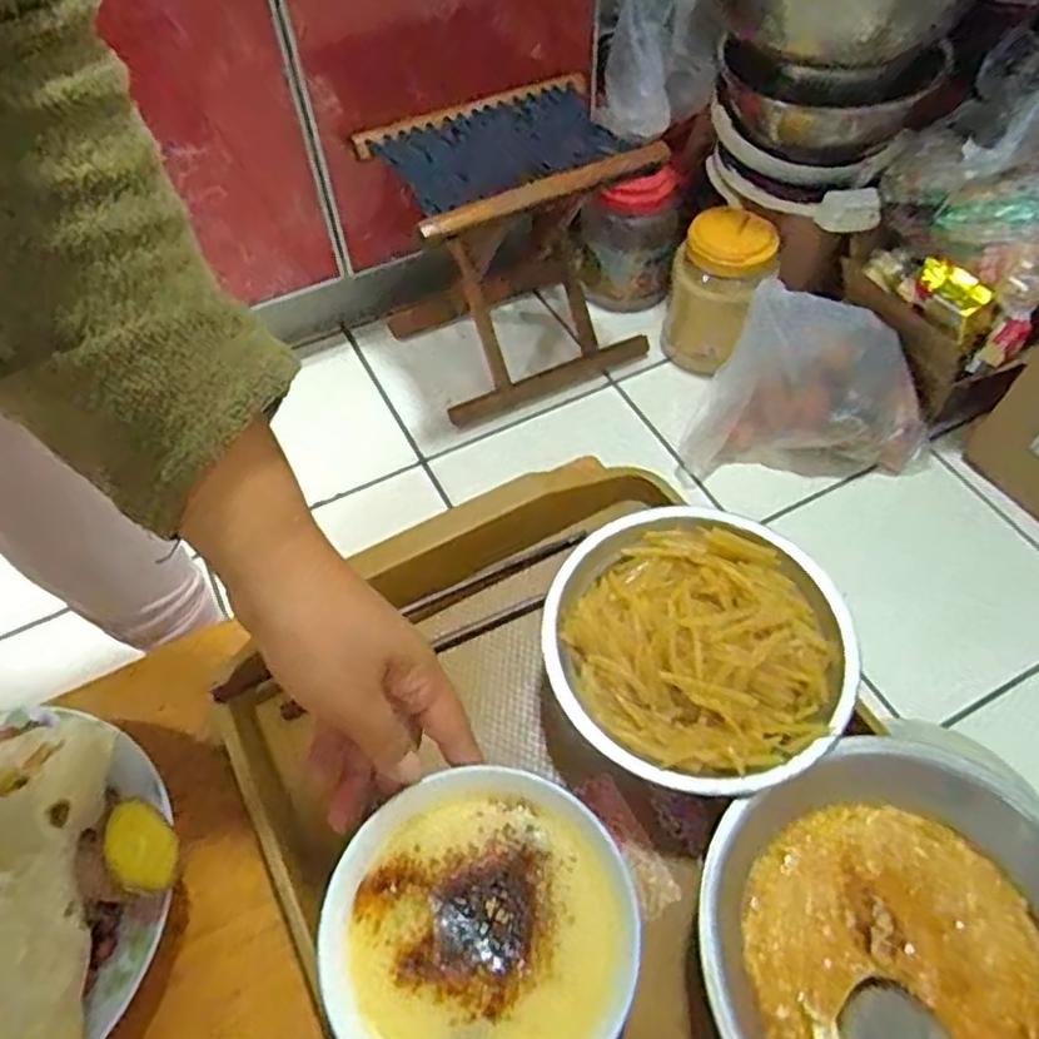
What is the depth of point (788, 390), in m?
0.925
